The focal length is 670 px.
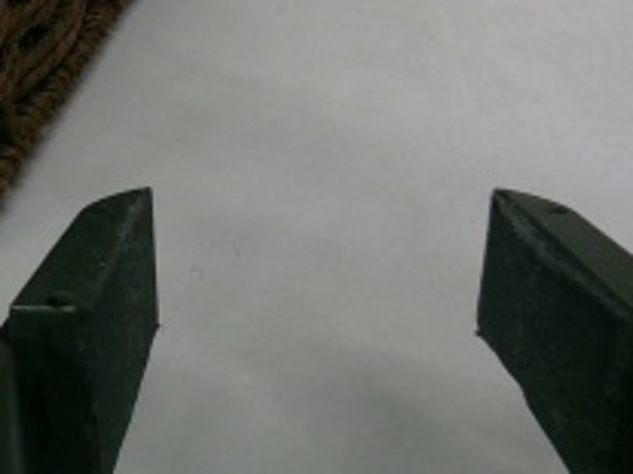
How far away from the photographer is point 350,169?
15.8 cm

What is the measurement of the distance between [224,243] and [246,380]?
0.031 m

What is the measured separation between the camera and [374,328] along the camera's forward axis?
0.135 meters

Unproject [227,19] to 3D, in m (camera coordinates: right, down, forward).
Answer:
(-0.025, -0.062, 0.185)

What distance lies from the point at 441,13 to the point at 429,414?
12.2 centimetres

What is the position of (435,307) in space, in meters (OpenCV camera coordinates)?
(0.024, 0.014, 0.139)

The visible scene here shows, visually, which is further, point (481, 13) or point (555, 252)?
point (481, 13)

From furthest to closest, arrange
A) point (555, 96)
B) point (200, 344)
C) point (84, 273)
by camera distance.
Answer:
1. point (555, 96)
2. point (200, 344)
3. point (84, 273)

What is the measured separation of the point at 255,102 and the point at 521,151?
0.220 ft

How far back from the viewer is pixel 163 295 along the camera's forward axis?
13.4 cm

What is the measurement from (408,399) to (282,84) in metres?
0.087

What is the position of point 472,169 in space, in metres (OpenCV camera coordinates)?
(0.037, -0.016, 0.162)

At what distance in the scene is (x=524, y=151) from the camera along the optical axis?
16.7cm

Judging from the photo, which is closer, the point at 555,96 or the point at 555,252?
the point at 555,252

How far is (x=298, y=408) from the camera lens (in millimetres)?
124

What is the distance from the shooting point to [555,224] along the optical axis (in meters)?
0.087

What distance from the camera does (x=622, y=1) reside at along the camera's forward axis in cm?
20.7

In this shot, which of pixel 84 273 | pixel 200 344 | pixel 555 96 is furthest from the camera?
pixel 555 96

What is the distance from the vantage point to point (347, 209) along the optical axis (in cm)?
15.1

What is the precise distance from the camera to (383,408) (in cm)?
12.6

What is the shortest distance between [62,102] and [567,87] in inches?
5.23

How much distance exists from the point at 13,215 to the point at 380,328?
0.269ft

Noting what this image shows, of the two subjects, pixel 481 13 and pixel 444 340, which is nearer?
pixel 444 340
